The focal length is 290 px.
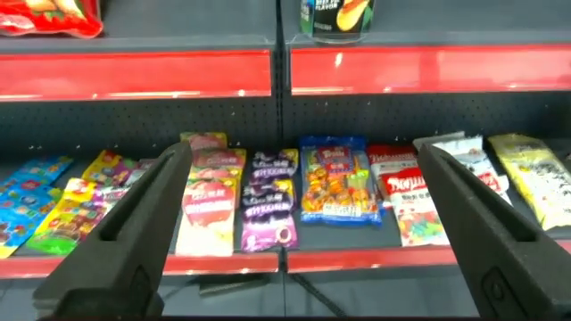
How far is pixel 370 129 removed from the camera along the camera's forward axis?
726 mm

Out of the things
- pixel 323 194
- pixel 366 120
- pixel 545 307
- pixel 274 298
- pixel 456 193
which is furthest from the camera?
pixel 274 298

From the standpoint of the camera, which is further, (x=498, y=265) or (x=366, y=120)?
(x=366, y=120)

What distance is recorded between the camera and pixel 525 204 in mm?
636

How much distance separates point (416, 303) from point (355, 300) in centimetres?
18.2

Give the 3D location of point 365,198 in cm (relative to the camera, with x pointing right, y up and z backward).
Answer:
(16.7, -6.4, -61.2)

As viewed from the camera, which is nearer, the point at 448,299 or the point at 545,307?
the point at 545,307

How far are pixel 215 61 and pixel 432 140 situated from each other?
0.617 m

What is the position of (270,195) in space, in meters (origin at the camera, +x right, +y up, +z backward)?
(-0.031, -0.061, -0.636)

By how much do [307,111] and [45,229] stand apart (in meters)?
0.588

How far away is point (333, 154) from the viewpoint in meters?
0.682

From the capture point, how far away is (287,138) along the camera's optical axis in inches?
28.91

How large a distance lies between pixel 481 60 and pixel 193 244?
20.98 inches

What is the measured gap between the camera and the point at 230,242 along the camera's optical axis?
0.577 meters

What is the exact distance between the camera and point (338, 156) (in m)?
0.678

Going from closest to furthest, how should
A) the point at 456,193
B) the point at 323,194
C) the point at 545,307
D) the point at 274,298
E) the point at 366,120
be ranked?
the point at 545,307 → the point at 456,193 → the point at 323,194 → the point at 366,120 → the point at 274,298

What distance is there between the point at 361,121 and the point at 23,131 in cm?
80.3

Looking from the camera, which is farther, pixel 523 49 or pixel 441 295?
pixel 441 295

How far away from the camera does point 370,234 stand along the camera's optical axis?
58.7 cm

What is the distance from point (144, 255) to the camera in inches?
3.29

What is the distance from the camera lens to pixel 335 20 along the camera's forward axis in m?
0.247

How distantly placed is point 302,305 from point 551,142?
2.659 ft

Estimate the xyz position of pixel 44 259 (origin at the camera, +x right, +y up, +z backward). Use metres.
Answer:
(-0.463, -0.177, -0.565)
